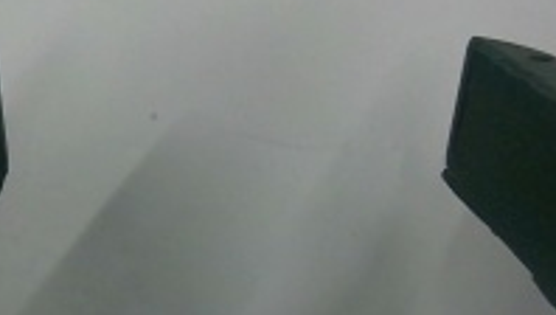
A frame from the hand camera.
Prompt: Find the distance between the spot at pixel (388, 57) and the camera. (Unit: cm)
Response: approximately 14 centimetres

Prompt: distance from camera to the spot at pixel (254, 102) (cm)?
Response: approximately 13 centimetres

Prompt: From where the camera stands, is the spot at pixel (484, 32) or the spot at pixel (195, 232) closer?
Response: the spot at pixel (195, 232)

